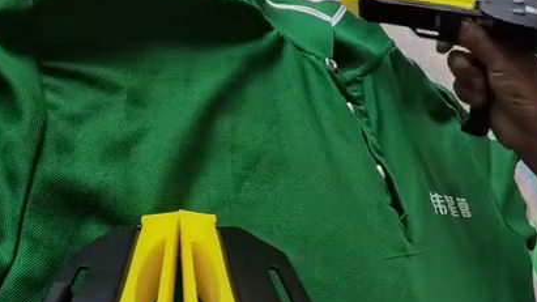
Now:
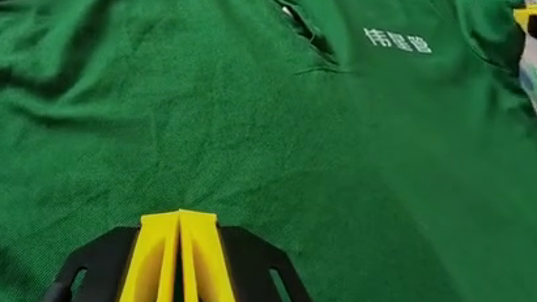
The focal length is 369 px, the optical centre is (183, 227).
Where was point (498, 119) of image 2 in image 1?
[507, 288]
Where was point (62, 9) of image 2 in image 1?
[158, 104]
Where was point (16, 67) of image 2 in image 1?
[106, 192]
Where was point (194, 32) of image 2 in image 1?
[298, 182]
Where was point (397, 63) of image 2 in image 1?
[449, 234]
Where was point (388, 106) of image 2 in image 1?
[442, 292]
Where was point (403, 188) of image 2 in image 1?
out of view
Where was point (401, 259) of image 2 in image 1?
out of view
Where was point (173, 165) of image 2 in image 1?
out of view
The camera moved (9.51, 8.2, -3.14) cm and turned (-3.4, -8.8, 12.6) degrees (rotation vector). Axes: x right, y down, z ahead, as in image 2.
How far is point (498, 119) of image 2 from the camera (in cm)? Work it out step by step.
Same point in image 1: (507, 288)
Lens distortion: too large to triangulate
Depth ≈ 29.3 cm
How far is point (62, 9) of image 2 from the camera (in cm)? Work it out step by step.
Same point in image 1: (158, 104)
Lens distortion: too large to triangulate
Depth ≈ 24.9 cm
